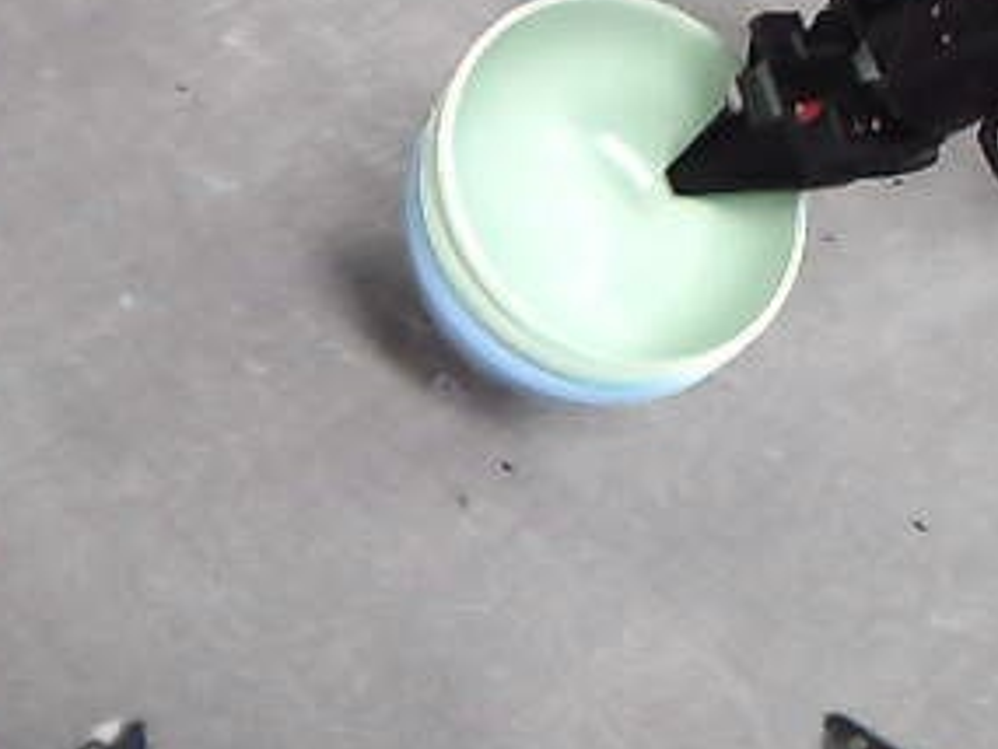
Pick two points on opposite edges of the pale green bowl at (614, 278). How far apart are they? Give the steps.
True span ≈ 14.9 cm
Edges: (514, 11), (693, 379)
Span in pixels = √((693 − 514)² + (379 − 11)²) = 409 px
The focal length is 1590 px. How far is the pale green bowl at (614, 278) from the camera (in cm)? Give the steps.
Distance from the camera = focal length × true span / span in pixels = 1590 × 14.9 / 409 = 57.9 cm
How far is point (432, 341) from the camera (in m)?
0.663
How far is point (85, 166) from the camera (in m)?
0.696
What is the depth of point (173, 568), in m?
0.588
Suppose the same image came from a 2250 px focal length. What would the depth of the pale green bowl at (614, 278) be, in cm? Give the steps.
Distance from the camera = focal length × true span / span in pixels = 2250 × 14.9 / 409 = 82.0 cm
